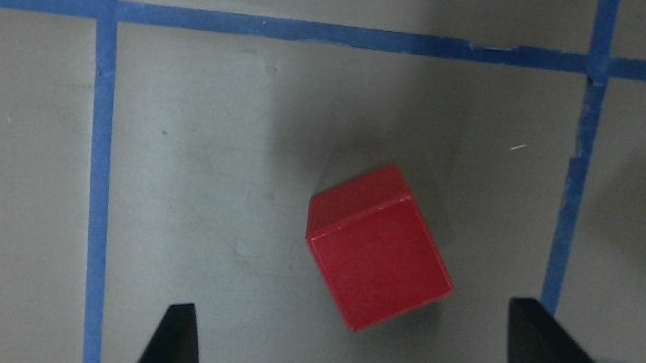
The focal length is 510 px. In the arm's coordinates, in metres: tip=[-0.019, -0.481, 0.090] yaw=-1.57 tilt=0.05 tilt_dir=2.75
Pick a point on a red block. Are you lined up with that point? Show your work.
Red block: at (375, 253)
Spot straight below the gripper: (342, 248)
Offset right in the image ≈ 0.014 m
Offset up in the image ≈ -0.002 m
Image right, in the arm's axes = (cos(yaw), sin(yaw)) = (cos(-1.57), sin(-1.57)) = (0.001, -1.000)
Image up, in the arm's axes = (-sin(yaw), cos(yaw)) = (1.000, 0.001)
Move = offset right × image right + offset up × image up = 0.014 × (0.001, -1.000) + (-0.002) × (1.000, 0.001) = (-0.002, -0.014) m
Target = tip + move = (-0.019, -0.481) + (-0.002, -0.014) = (-0.021, -0.495) m
Distance to move = √((-0.002)² + (-0.014)²) = 0.014 m
Lined up (within 0.02 m)? 0.014 < 0.02, so yes
